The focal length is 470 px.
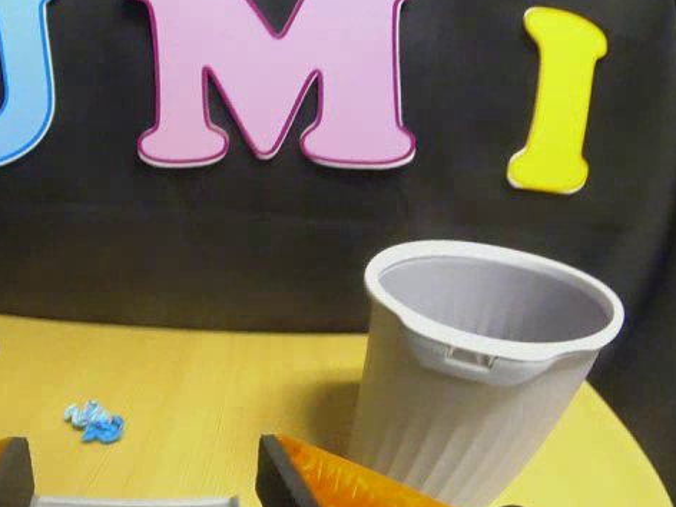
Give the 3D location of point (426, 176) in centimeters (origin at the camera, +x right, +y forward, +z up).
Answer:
(12.9, 63.0, 11.5)

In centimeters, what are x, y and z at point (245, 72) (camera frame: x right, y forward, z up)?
(-10.1, 53.8, 26.1)

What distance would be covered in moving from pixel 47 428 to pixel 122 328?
0.277 m

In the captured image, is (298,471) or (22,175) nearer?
(298,471)

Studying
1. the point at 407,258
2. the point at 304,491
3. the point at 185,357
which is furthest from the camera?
the point at 185,357

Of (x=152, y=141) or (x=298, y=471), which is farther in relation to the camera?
(x=152, y=141)

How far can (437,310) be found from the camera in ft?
1.537

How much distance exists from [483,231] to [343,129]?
27.0 cm

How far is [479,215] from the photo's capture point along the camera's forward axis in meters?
0.664

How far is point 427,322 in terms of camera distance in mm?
292

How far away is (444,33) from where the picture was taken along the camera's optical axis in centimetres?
55.7

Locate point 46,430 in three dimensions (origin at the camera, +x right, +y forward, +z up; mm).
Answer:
(-312, 412, -242)

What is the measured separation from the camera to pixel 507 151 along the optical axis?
2.077 ft

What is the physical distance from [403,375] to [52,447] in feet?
1.256

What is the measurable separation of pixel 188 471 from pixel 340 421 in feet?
0.631

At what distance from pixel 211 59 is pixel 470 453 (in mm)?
555

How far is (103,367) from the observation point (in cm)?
56.3

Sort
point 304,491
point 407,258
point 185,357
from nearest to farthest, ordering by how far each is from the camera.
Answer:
point 304,491 < point 407,258 < point 185,357

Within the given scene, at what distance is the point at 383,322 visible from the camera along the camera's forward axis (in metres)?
0.328

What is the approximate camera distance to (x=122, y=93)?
1.715ft

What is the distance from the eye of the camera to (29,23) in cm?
44.7

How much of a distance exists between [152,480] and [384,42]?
63.8 centimetres
